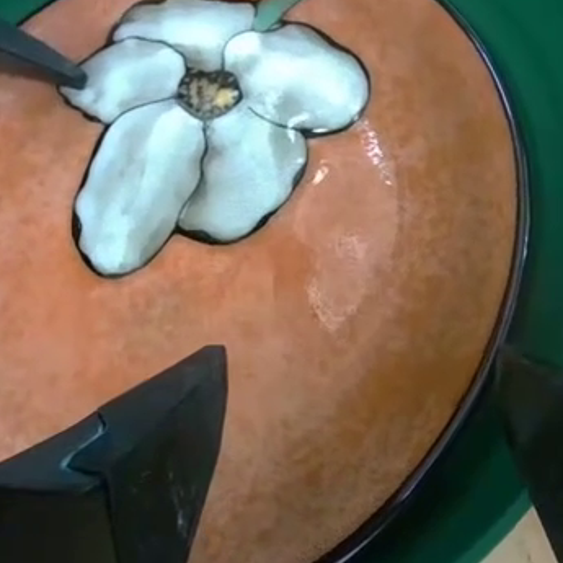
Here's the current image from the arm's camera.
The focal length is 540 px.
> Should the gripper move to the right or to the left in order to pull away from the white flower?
right
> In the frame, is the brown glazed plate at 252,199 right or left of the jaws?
left
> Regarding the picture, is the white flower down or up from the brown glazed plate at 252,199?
up
